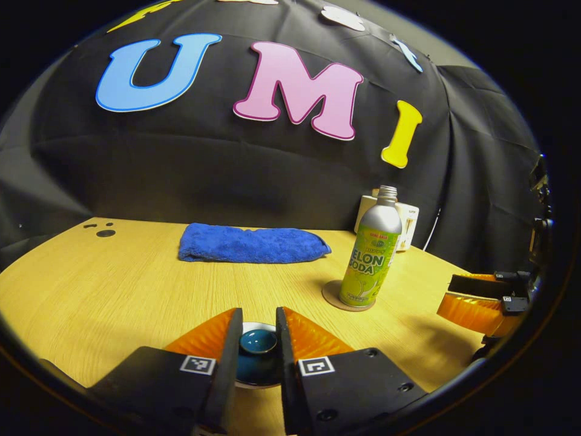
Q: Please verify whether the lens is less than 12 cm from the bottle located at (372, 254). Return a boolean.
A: false
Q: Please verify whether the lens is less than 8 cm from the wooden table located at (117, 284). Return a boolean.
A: false
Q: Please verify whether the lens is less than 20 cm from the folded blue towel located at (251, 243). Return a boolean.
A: false
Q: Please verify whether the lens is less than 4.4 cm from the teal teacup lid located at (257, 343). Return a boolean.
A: false
